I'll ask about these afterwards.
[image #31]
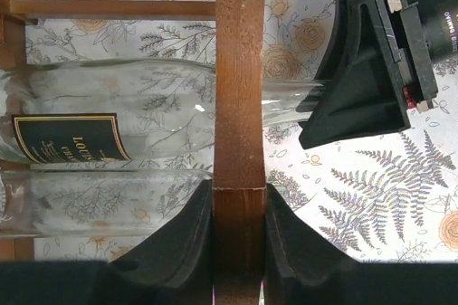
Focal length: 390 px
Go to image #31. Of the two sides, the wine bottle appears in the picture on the left.
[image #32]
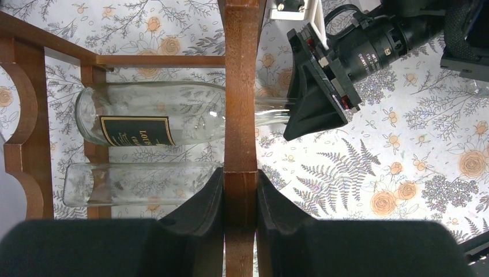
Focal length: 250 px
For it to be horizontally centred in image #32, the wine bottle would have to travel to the right.
